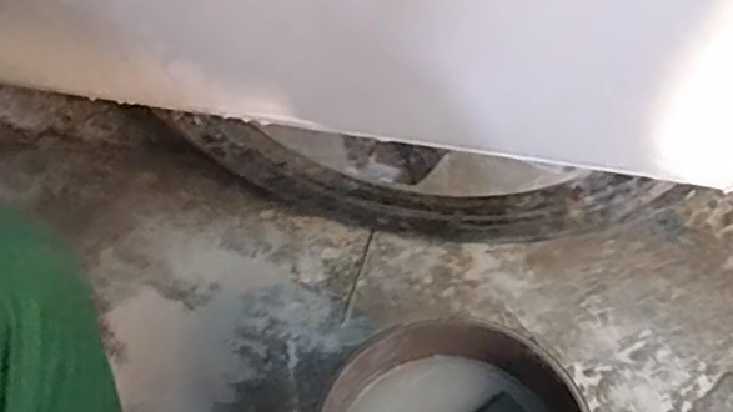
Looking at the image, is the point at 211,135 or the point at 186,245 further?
the point at 186,245

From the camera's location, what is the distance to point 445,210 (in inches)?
34.49

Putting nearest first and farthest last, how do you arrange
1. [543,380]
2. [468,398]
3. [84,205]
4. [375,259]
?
[468,398] → [543,380] → [375,259] → [84,205]

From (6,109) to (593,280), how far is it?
35.59 inches

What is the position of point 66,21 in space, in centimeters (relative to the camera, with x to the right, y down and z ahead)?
(-22.5, -13.8, 56.1)

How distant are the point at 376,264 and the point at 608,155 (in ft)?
1.442

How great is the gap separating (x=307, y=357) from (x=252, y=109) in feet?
1.265

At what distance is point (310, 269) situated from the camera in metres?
0.953

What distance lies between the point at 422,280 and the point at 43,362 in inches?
21.64

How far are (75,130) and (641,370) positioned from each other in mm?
856

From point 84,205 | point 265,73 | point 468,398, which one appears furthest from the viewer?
point 84,205

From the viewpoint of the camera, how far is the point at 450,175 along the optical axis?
0.839 metres

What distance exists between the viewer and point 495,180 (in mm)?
825

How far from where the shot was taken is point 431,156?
837mm

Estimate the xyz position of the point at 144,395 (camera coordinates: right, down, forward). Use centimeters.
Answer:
(-26.9, 22.9, 87.8)

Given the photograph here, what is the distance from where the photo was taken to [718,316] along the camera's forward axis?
2.835ft

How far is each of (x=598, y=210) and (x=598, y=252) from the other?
0.139 meters

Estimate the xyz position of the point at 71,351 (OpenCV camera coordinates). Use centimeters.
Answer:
(-19.0, 9.4, 46.8)

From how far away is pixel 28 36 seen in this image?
60.0 cm

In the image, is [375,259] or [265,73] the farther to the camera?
[375,259]

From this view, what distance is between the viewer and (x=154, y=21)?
1.708ft

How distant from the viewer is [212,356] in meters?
0.902

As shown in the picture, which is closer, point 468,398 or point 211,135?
point 468,398
